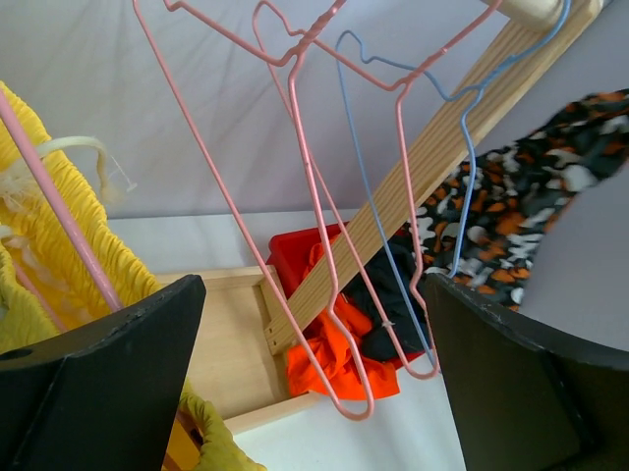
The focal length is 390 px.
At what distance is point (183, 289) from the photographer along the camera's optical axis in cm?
12.7

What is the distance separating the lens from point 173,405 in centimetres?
11.8

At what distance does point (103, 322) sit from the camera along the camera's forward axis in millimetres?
95

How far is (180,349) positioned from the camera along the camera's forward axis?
124 millimetres

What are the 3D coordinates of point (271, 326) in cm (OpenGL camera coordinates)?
(-7.5, -14.2, -62.0)

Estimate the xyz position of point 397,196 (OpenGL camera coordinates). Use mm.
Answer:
(81, 43, -387)

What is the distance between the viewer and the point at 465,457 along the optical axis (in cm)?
11.2

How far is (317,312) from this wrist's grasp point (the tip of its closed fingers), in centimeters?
38.7

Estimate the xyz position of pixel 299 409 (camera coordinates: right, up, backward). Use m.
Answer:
(-0.027, -0.248, -0.549)

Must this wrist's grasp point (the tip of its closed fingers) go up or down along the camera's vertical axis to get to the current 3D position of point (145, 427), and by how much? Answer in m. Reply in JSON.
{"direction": "down", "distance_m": 0.032}

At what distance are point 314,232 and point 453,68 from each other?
379 mm

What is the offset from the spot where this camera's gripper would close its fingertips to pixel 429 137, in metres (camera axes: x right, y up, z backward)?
(0.105, 0.111, -0.201)

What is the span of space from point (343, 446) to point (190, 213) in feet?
1.577

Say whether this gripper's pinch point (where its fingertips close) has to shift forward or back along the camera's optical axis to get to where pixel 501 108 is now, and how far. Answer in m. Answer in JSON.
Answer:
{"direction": "forward", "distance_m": 0.149}

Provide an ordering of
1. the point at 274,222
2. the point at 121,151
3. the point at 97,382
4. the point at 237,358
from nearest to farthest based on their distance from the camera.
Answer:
the point at 97,382 < the point at 121,151 < the point at 237,358 < the point at 274,222

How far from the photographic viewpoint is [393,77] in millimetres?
613

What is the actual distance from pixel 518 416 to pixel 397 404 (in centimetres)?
66.8

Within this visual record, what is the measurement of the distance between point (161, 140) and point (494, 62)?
43.3cm

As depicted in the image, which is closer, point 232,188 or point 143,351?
point 143,351

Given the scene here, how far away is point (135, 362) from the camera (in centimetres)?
9.3

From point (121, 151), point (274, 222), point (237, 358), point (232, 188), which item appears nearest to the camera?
point (121, 151)

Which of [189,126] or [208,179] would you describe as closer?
[189,126]

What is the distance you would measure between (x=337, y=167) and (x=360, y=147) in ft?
0.203

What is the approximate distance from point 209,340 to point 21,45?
1.397 ft

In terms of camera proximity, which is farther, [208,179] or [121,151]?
[208,179]

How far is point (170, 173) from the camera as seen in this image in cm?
59.9

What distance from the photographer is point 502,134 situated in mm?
810
